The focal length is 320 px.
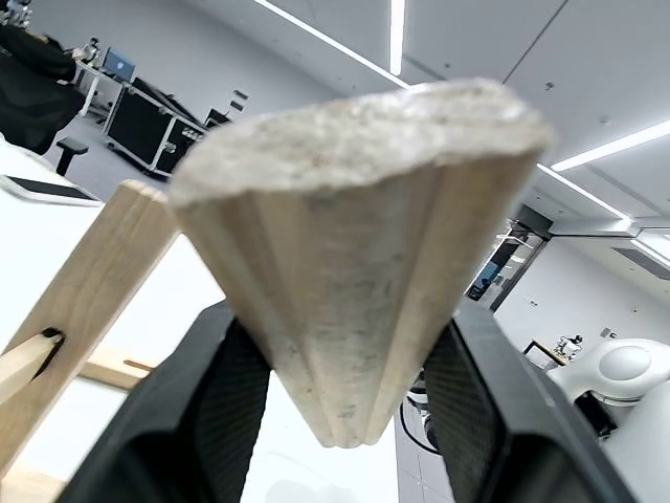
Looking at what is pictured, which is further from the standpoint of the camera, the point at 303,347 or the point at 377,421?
the point at 377,421

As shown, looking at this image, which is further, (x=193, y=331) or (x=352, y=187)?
(x=193, y=331)

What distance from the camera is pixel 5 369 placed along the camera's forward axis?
14.3 centimetres

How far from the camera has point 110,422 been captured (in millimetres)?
52

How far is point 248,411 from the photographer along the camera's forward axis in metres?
0.07

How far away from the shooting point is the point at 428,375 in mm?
81

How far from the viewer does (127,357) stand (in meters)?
0.35

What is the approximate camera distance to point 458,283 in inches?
2.23

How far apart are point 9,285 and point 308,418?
0.46m

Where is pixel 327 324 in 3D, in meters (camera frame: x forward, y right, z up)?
(0.061, -0.003, -0.010)

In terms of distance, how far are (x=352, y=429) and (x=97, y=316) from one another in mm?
159

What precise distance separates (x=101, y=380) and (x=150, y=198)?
25.3 centimetres

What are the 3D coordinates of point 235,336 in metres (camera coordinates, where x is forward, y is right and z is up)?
(0.066, -0.022, -0.013)

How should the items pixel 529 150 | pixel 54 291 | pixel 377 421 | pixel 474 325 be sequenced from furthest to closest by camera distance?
pixel 54 291
pixel 377 421
pixel 474 325
pixel 529 150

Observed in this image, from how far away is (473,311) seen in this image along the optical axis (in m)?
0.07

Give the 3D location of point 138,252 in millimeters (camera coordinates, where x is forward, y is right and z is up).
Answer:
(178, -114, 12)

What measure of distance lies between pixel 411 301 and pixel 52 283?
20.5cm

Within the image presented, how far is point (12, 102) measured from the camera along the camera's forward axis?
1398mm

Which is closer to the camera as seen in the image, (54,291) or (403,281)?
(403,281)

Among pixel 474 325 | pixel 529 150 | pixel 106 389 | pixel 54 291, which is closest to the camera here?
pixel 529 150

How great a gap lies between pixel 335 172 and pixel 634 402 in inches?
15.76

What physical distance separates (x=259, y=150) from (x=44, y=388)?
0.717 feet

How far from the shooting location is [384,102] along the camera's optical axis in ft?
0.15
